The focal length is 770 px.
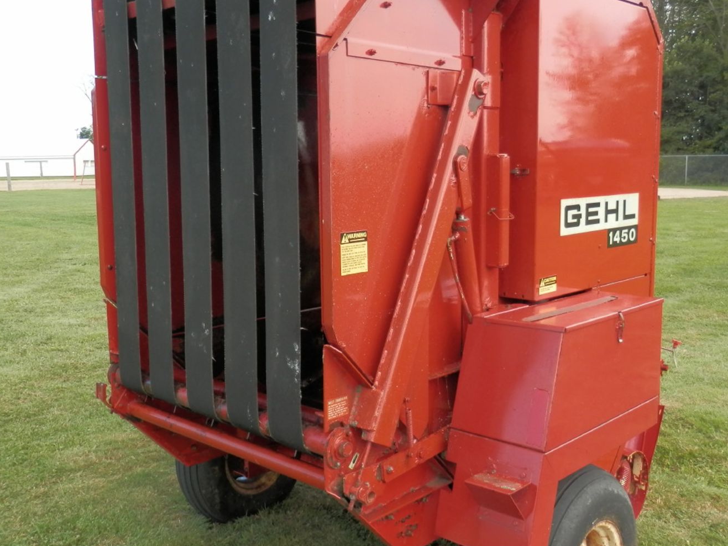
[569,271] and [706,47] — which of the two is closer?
[569,271]

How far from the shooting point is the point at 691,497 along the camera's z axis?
180 inches

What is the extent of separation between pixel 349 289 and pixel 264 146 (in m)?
0.56

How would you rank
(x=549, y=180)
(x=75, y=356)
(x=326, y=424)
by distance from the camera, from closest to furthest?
1. (x=326, y=424)
2. (x=549, y=180)
3. (x=75, y=356)

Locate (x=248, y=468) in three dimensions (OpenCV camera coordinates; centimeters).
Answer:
(-64, 108, 426)

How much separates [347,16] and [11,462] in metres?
4.05

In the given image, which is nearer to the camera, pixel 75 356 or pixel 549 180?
pixel 549 180

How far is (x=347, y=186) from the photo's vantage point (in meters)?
2.52

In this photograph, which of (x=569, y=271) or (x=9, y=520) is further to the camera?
(x=9, y=520)

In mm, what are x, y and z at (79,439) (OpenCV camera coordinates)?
(-2029, 1186, 5474)

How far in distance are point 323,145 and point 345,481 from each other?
3.65 ft

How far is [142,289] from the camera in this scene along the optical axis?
3.49m

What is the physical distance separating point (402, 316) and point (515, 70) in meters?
1.12

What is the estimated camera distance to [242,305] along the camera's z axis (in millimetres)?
2812

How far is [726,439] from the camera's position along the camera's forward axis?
546 cm

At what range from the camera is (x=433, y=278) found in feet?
9.24

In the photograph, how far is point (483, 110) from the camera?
2.99 meters

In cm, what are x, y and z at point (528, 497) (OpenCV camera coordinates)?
(57, 78, 271)

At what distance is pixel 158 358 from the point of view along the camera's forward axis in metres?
3.23

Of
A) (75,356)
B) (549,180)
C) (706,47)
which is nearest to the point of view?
(549,180)

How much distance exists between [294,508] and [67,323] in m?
5.74

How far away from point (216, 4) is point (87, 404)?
438 cm

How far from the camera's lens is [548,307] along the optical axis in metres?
3.22
